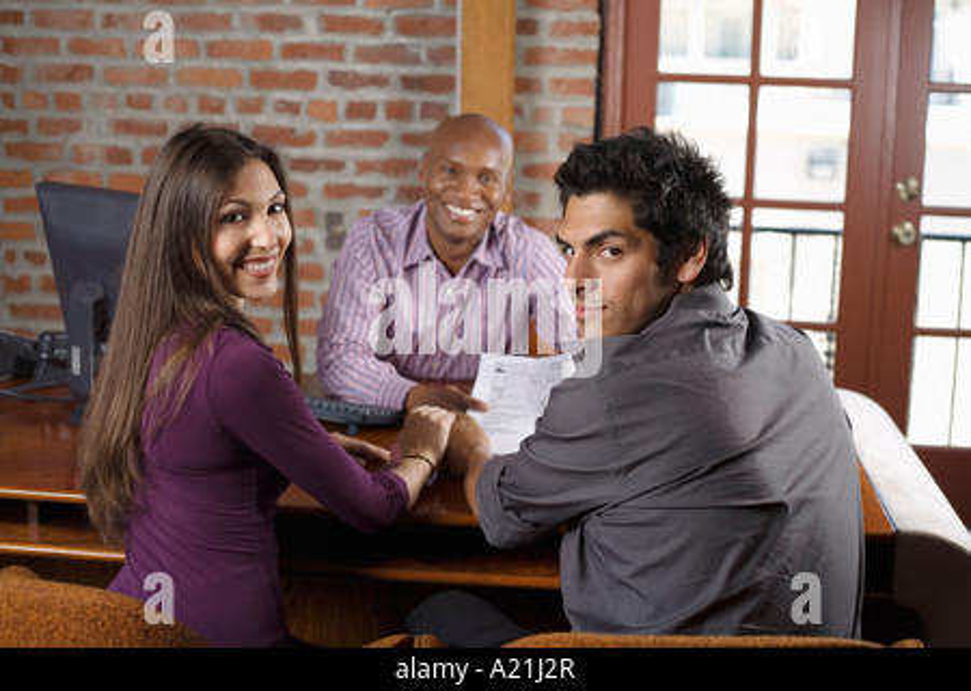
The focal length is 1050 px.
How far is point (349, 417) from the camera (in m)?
1.891
